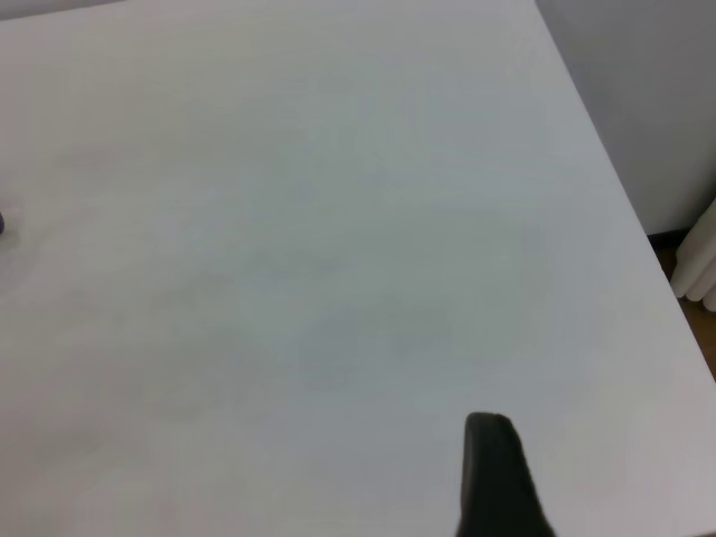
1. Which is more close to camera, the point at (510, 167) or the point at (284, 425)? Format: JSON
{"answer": "point at (284, 425)"}
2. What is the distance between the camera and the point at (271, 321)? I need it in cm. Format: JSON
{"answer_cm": 51.9}
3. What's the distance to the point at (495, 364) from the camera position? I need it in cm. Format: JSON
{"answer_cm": 50.2}
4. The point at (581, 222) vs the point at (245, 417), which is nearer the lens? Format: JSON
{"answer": "point at (245, 417)"}
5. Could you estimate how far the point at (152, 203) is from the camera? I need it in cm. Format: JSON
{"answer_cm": 57.3}
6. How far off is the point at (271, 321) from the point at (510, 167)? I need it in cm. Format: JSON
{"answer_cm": 24.8}
